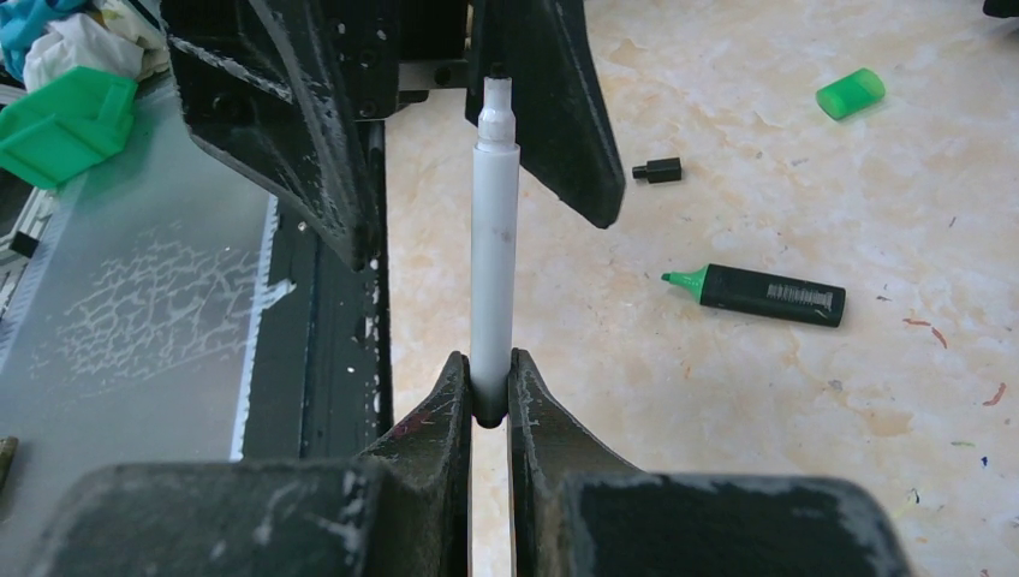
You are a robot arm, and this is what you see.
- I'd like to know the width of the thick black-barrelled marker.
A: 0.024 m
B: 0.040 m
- A
